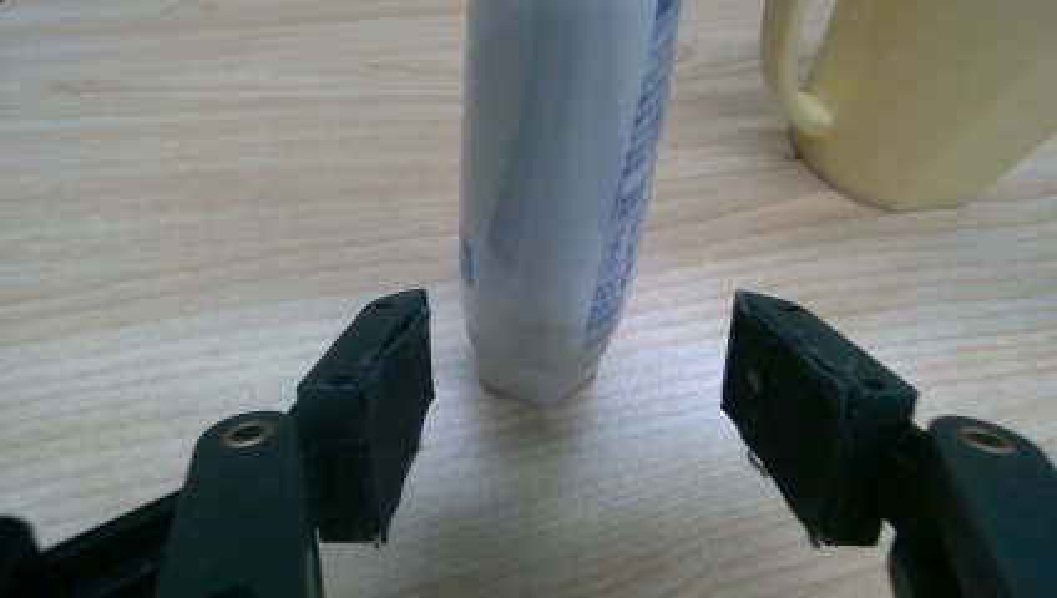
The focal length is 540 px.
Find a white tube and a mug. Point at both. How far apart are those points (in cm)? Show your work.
White tube: pixel (567, 188), depth ~ 8.3 cm
Mug: pixel (921, 100), depth ~ 16.0 cm
Offset across the image ~ 11.9 cm
Depth offset = 16.0 - 8.3 = 7.7 cm
Straight-line distance = sqrt(offset across the image**2 + depth offset**2) = sqrt(11.9**2 + 7.7**2) = 14.2 cm
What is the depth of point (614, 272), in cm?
9.9
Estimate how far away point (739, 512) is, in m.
0.13
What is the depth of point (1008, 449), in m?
0.06
